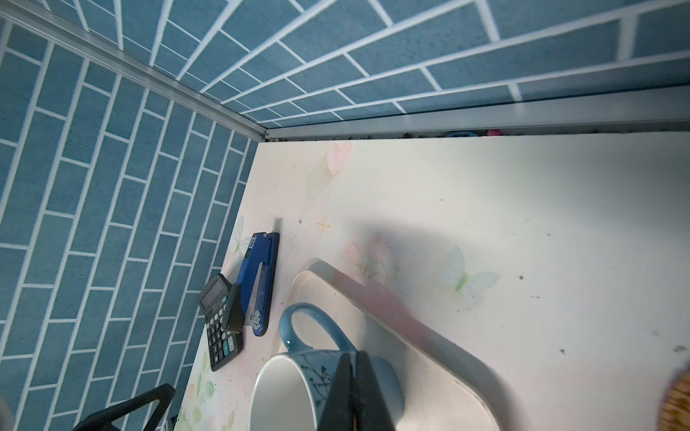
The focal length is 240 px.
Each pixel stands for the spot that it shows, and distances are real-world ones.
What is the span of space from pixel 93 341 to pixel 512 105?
800 millimetres

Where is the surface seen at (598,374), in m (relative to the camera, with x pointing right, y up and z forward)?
(0.142, -0.080, 0.139)

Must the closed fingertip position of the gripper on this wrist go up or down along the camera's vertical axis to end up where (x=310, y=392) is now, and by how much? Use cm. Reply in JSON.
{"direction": "down", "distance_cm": 4.1}

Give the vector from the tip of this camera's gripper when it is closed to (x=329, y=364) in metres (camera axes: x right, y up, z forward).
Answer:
(-0.014, -0.037, 0.070)

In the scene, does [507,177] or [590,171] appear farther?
[507,177]

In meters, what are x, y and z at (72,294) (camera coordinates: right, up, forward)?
(-0.535, -0.124, 0.465)

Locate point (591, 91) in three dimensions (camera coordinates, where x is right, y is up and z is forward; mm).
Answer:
(180, 94, 182)

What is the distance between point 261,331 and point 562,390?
364 mm

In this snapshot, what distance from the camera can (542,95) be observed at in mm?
201

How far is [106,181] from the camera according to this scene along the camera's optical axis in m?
0.465

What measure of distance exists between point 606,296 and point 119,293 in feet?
2.443

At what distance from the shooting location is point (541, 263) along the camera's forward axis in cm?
16.7

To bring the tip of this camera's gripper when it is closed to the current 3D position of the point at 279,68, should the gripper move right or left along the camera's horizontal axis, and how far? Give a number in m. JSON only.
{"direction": "left", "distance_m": 0.089}

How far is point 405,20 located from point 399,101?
0.362 feet

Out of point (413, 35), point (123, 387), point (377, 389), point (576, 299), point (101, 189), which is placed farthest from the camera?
point (123, 387)

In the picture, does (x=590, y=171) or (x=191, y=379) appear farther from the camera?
(x=191, y=379)

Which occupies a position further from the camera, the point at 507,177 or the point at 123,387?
the point at 123,387

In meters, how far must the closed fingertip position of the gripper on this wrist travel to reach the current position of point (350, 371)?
0.014

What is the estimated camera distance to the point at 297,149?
0.437 m

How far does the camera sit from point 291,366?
17.2 cm

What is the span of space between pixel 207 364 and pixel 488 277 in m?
0.586

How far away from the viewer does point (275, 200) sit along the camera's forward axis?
1.501 ft

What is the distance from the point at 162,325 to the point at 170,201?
0.280m

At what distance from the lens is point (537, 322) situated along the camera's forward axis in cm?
16.2

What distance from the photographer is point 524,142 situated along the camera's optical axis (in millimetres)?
190

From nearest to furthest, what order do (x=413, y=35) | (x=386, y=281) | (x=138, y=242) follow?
(x=413, y=35) < (x=386, y=281) < (x=138, y=242)

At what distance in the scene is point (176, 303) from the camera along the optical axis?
58.8 cm
